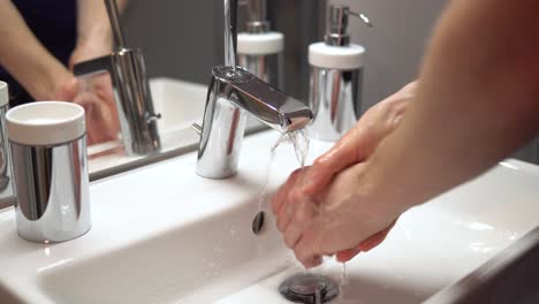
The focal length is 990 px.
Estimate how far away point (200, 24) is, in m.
1.123
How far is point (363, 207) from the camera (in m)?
0.781
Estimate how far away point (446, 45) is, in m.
0.667
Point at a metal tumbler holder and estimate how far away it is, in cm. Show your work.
Position in the image: (50, 171)
Endpoints: (44, 101), (55, 241)
Size in pixels = √((55 - 44)² + (241 - 101)²) = 140 px
Physical size ≈ 11.5 cm
Distance from the camera = focal length · physical size / size in pixels = 990 · 11.5 / 140 = 81.3 cm
